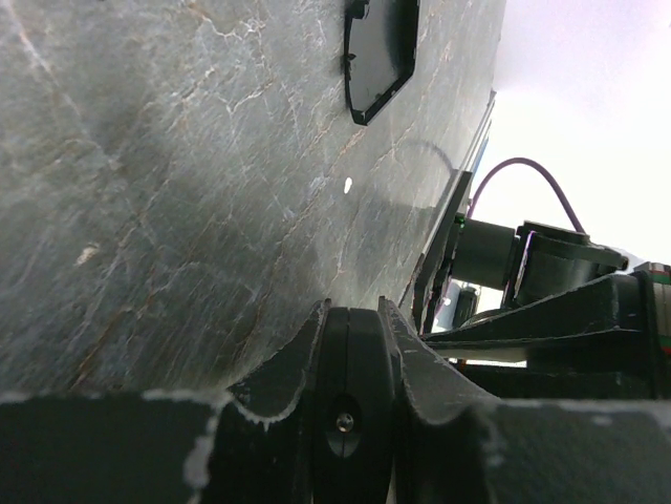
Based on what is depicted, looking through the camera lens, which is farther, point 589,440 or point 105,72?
point 105,72

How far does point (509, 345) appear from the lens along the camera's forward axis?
195 mm

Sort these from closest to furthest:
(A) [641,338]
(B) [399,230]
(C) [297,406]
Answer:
(C) [297,406] → (A) [641,338] → (B) [399,230]

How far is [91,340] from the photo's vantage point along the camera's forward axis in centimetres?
7.7

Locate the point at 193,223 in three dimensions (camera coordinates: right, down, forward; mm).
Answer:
(-29, -6, 95)

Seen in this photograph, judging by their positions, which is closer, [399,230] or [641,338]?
[641,338]

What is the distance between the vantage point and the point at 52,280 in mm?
68

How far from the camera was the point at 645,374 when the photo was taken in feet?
0.485

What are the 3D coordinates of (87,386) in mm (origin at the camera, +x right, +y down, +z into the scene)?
(-42, 23, 79)

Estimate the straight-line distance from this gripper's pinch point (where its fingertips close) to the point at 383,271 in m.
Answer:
0.113

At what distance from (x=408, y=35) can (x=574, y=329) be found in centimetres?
13.5

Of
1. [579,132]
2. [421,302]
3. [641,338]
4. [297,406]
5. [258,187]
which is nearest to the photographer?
[297,406]

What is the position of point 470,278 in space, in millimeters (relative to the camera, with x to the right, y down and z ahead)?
(132, 26, 434)

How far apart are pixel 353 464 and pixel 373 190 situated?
0.472 feet

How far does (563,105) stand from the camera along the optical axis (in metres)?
0.609

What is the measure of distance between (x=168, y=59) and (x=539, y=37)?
0.622 meters

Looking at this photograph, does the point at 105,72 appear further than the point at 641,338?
No

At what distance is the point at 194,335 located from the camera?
0.105 meters

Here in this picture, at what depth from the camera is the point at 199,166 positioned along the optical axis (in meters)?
0.092

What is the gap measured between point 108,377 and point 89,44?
5.5 centimetres

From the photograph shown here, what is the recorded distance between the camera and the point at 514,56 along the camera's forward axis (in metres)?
0.596

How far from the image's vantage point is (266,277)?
0.425ft

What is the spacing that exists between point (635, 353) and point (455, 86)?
0.244m

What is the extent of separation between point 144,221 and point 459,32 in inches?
11.23

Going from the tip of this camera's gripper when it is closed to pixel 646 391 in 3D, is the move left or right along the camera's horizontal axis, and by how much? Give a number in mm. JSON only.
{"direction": "right", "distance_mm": 98}

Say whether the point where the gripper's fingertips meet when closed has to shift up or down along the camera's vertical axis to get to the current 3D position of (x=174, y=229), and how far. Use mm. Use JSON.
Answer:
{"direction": "up", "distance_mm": 24}

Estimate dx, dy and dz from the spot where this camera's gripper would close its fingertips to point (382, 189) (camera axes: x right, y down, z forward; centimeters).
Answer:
(1.6, -5.0, 6.8)
